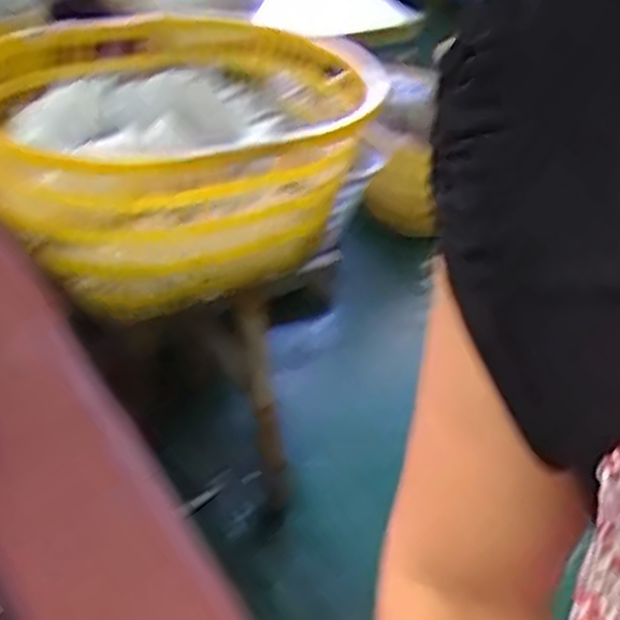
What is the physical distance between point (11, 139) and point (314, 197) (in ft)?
1.362

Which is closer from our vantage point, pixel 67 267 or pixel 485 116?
pixel 485 116

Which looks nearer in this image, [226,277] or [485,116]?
[485,116]

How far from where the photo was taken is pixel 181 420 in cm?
152.7

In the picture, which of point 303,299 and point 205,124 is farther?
point 303,299

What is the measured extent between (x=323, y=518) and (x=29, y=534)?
0.936m

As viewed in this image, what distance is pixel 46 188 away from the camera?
99.9 cm

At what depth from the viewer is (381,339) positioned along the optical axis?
1.947 meters

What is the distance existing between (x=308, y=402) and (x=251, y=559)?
0.411 m

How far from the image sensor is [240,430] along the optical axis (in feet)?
5.359

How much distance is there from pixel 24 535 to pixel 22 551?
14mm

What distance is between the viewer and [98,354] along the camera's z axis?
128.6 centimetres

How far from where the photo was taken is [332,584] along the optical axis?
56.81 inches

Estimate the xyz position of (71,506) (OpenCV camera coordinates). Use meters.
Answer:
(-0.192, 0.158, 0.671)

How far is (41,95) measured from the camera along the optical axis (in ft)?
3.925

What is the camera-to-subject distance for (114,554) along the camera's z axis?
66.3 centimetres

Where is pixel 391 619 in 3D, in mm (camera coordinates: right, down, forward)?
(38, 145, 394)

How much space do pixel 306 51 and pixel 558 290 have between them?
3.889 ft

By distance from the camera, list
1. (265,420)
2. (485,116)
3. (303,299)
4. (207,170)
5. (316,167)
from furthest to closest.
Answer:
(303,299) > (265,420) > (316,167) > (207,170) > (485,116)

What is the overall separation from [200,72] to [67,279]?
42.0 cm

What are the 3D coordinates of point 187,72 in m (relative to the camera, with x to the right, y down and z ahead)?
(-0.192, -0.372, 1.290)

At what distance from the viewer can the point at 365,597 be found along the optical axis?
144.7cm

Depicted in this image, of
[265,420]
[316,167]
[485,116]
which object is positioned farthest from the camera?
[265,420]
